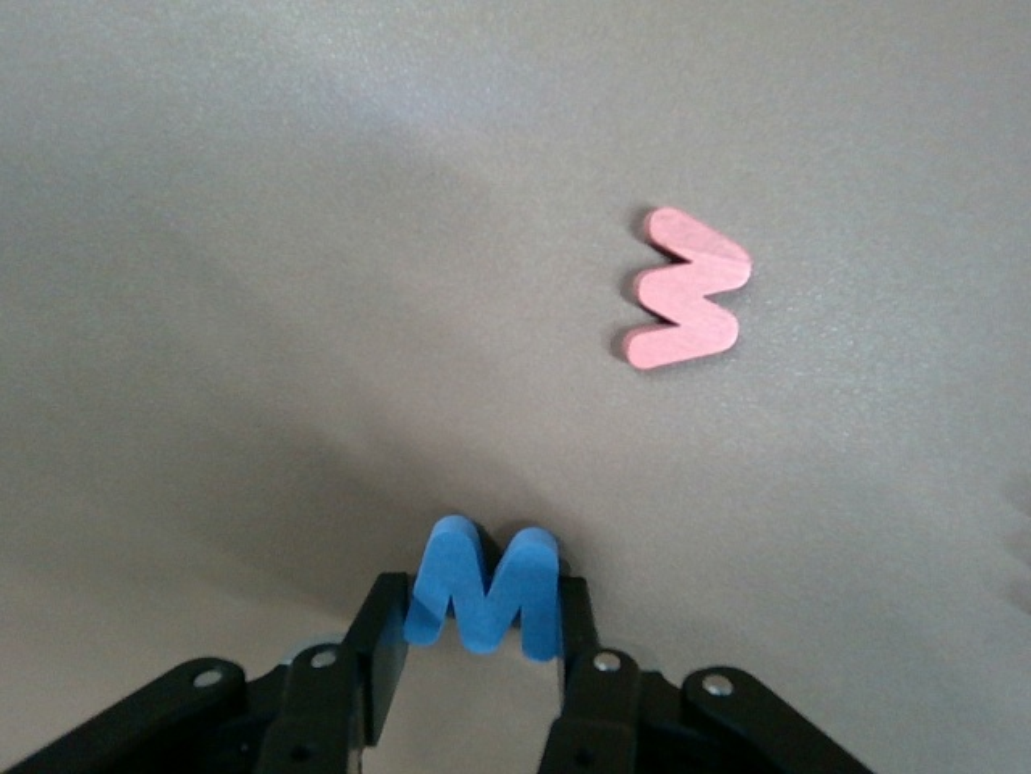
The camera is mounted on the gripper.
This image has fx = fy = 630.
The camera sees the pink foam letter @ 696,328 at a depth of 5.4 in.
